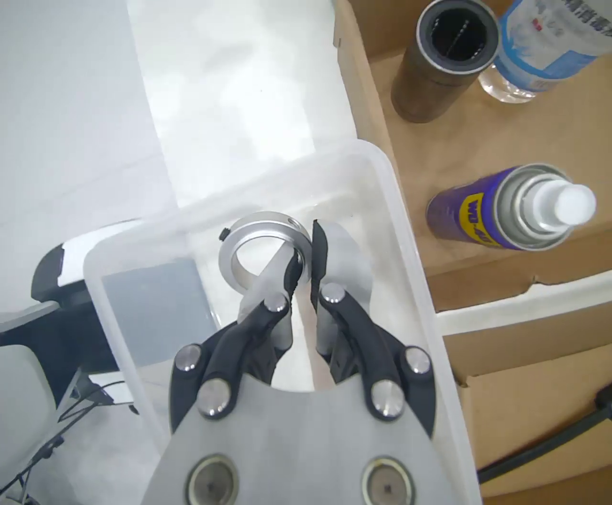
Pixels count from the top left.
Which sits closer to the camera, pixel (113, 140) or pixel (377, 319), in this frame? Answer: pixel (377, 319)
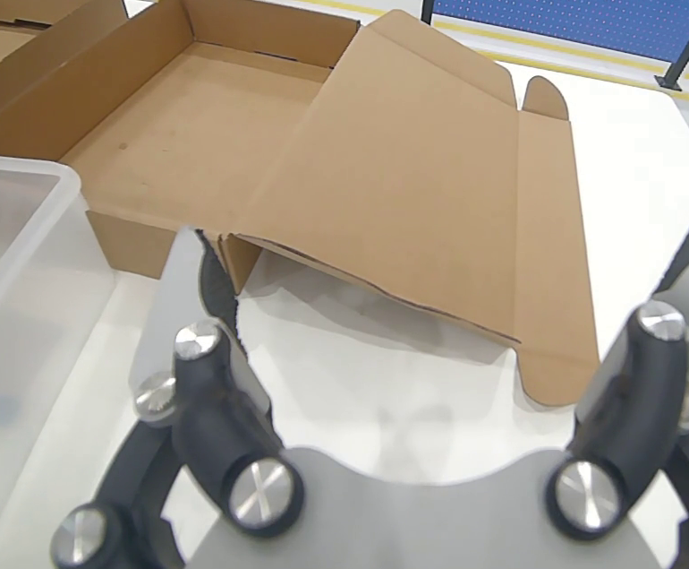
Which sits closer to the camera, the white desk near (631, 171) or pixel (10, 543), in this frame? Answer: pixel (10, 543)
